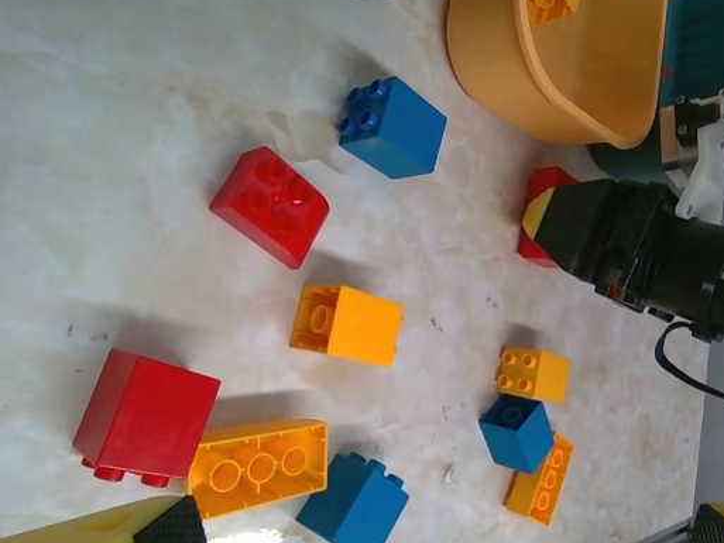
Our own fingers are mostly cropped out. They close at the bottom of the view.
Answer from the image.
**Question:** How far ahead of the fingertips, along the approach axis, is the blue lego at pixel (515, 426)? Round it.
**Answer:** 22 centimetres ahead.

**Question:** What forward distance along the gripper's pointing direction separates the fingertips from the orange lego at pixel (256, 464)? Round it.
**Answer:** That'd be 12 centimetres.

**Question:** Report the depth value at the blue plastic brick at pixel (359, 509). Round it.
**Answer:** Its depth is about 26 centimetres.

**Question:** Left/right offset of the orange lego at pixel (256, 464) with respect to the end effector? Round it.
**Answer:** For the orange lego at pixel (256, 464): 8 centimetres to the left.

**Question:** How far do the fingertips need to slide left or right to match up with the blue plastic brick at pixel (359, 509)? Round it.
**Answer:** 4 centimetres to the left, more or less.

**Question:** If I wanted my jaws lined up with the blue lego at pixel (515, 426), how far would I slide sideways? Round it.
**Answer:** Approximately 4 centimetres to the right.

